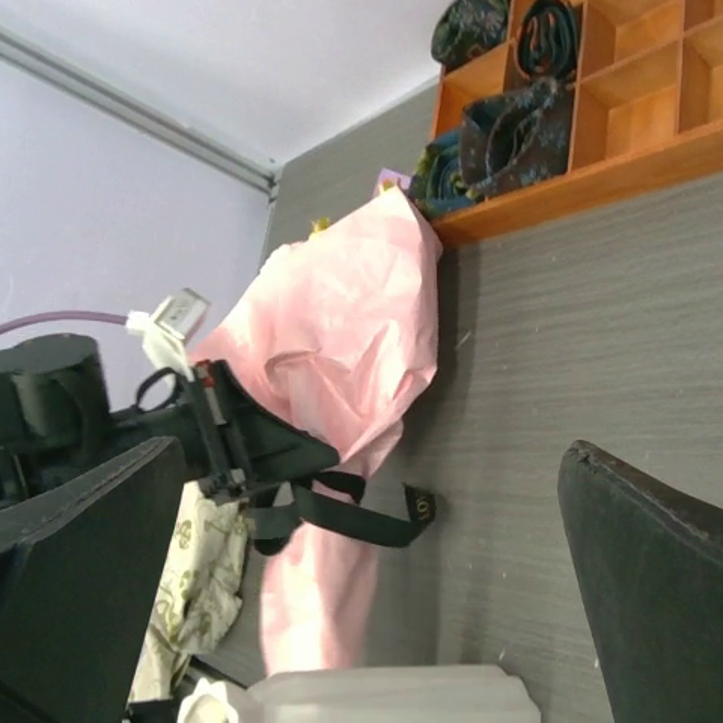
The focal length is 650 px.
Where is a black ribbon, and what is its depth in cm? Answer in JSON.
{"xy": [549, 41], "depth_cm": 53.4}
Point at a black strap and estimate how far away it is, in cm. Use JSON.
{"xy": [336, 515], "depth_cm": 48.4}
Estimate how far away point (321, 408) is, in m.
0.575
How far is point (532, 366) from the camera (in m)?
0.539
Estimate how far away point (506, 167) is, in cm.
51.8
